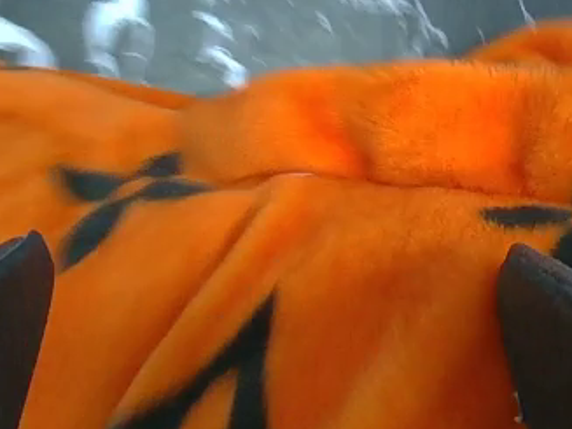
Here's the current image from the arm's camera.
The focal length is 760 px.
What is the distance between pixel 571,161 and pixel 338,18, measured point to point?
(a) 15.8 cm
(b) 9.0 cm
(a)
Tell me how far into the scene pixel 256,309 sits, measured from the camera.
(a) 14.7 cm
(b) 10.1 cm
(a)
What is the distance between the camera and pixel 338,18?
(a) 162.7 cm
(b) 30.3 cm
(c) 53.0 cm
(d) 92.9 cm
(b)
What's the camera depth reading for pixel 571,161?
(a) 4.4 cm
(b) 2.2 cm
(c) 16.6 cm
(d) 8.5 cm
(c)
